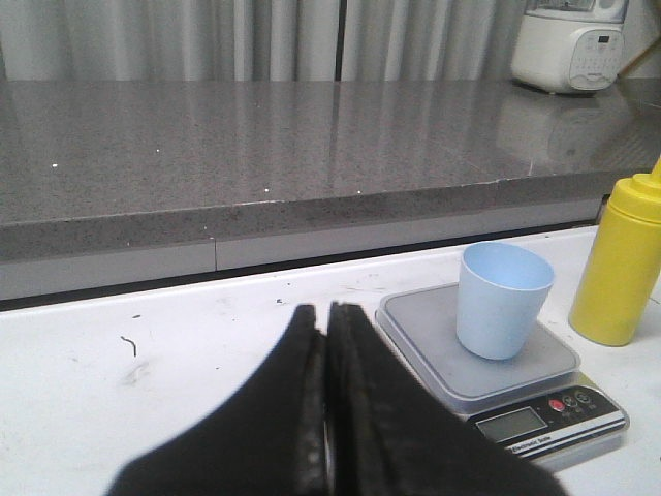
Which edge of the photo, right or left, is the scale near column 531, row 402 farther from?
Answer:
left
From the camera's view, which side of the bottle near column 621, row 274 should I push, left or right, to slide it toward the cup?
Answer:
right
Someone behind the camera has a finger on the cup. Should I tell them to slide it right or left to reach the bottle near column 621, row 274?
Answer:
right
